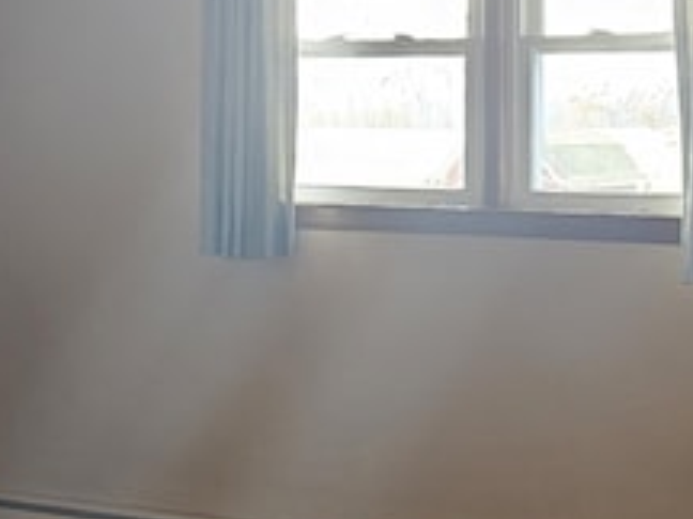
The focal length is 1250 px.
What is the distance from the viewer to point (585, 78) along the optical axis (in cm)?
324

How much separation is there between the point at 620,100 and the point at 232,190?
1.14 metres

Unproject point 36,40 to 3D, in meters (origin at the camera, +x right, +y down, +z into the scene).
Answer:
(-0.94, -0.68, 4.06)

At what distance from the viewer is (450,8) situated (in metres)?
3.41

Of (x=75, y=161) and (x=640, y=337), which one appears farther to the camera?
(x=75, y=161)

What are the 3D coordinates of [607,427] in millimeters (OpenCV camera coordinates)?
(680, 442, 3243)

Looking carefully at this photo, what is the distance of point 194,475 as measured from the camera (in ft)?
12.8

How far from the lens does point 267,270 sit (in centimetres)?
372

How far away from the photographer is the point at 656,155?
3.15 metres

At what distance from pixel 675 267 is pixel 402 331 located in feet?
2.65

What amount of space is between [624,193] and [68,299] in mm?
1806

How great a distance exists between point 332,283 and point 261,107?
1.75 feet

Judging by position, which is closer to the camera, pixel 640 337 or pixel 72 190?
pixel 640 337

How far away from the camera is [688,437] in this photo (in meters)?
3.13

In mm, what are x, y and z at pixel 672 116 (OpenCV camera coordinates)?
(830, -363, 3118)

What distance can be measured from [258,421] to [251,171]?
2.42 ft

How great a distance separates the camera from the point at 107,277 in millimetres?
4009

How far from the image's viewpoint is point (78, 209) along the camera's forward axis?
4037 millimetres

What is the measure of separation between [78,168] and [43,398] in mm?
735

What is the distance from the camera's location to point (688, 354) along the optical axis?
3.11 m
